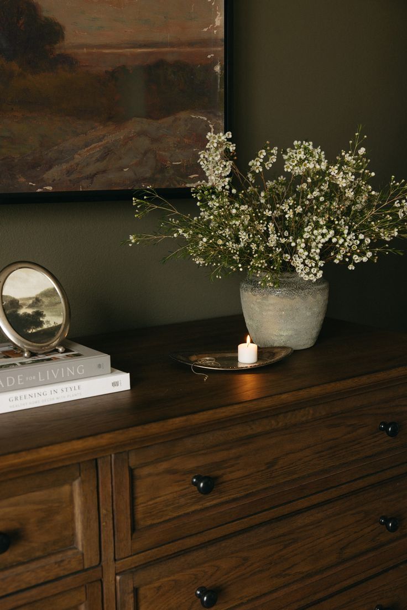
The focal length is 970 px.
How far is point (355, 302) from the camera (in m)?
2.805
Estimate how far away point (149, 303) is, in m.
2.391
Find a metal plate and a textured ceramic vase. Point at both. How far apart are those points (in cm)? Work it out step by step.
Metal plate: pixel (230, 359), depth ≈ 204.6 cm
Textured ceramic vase: pixel (285, 311), depth ≈ 212.2 cm
Offset in the image plane ≈ 15.6 cm
Depth offset = 212.2 - 204.6 = 7.6 cm
Total distance = sqrt(offset in the image plane^2 + depth offset^2) = sqrt(15.6^2 + 7.6^2) = 17.4 cm
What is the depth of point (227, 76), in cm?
234.2
